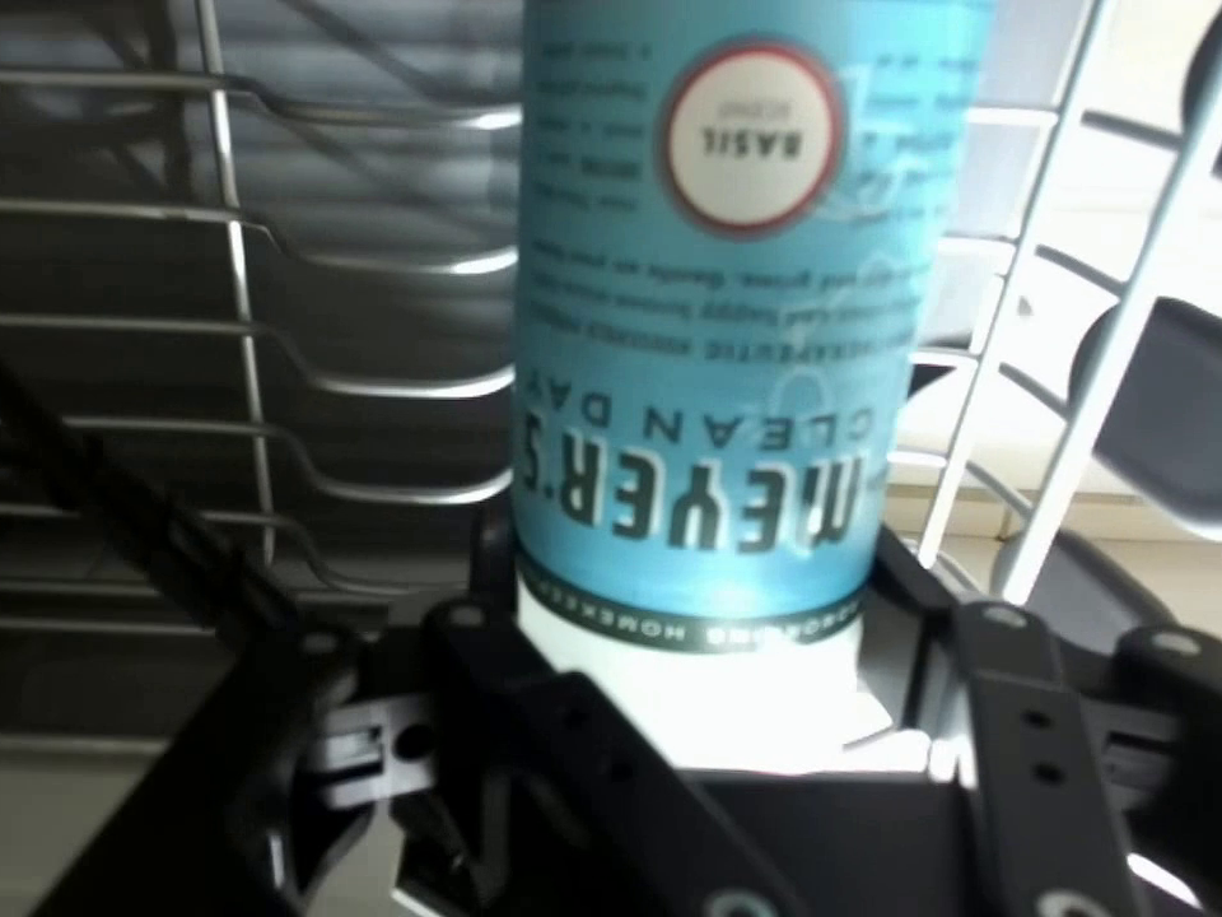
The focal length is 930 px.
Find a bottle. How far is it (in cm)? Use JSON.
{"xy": [747, 122], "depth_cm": 10.5}
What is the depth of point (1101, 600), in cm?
20.6
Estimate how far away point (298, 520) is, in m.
0.280
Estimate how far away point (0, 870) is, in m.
0.209
